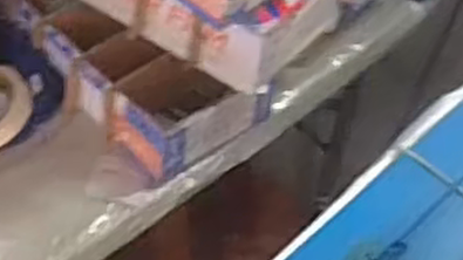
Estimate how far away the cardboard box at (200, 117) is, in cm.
88.0
